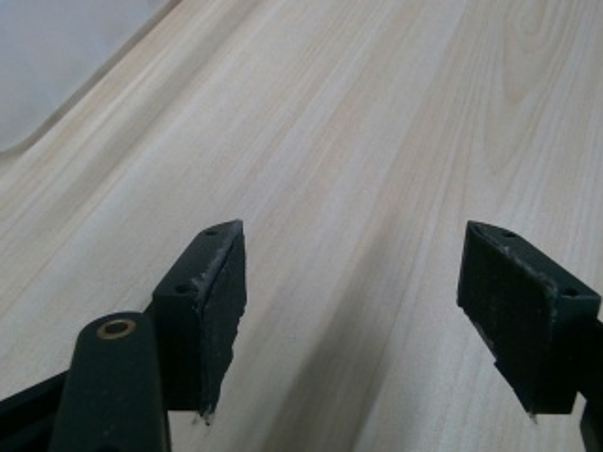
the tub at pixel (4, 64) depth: 0.113m
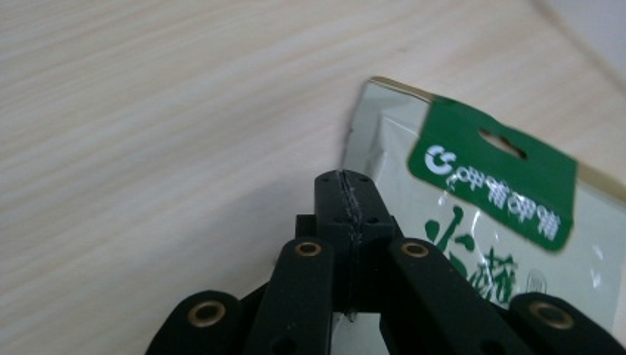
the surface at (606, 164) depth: 0.147m
